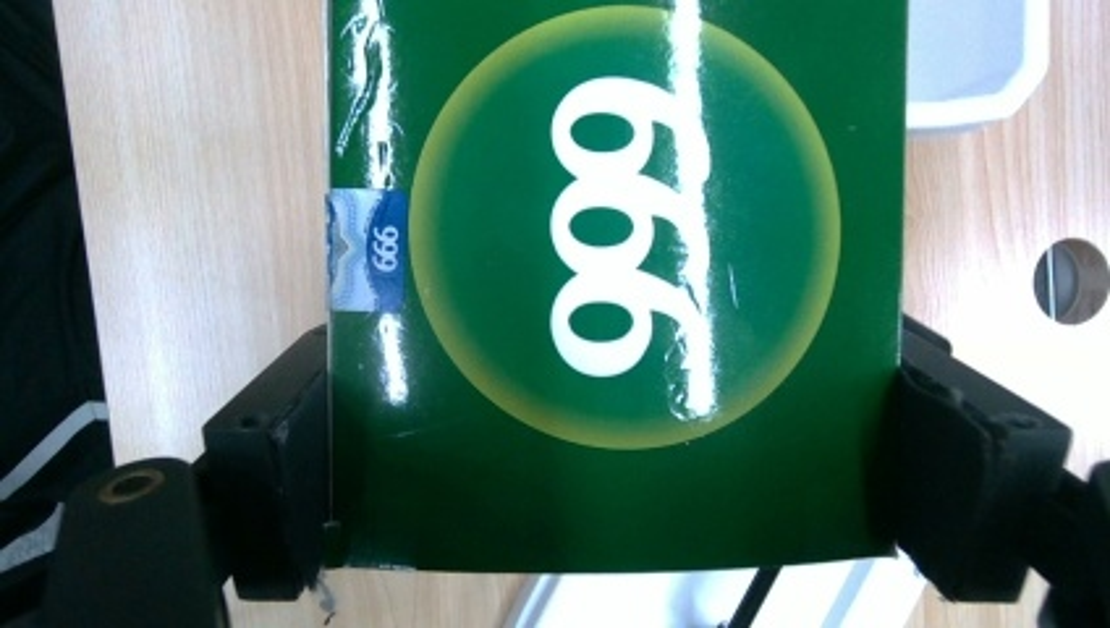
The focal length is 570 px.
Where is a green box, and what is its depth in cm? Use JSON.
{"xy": [613, 200], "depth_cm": 7.6}
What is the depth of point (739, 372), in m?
0.077
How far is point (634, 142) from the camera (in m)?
0.075
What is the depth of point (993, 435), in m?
0.064
